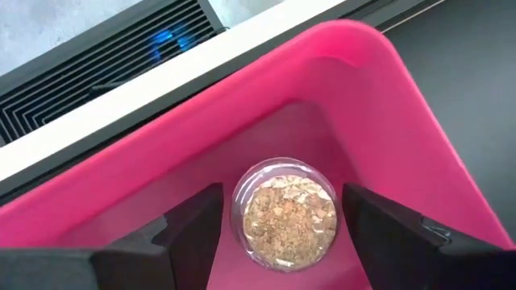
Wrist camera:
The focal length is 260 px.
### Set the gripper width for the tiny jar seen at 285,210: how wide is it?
3.9 centimeters

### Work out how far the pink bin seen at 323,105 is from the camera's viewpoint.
14.0 centimeters

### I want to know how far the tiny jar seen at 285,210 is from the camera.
9.2 centimeters

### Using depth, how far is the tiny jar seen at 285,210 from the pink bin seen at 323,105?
7.0 centimeters

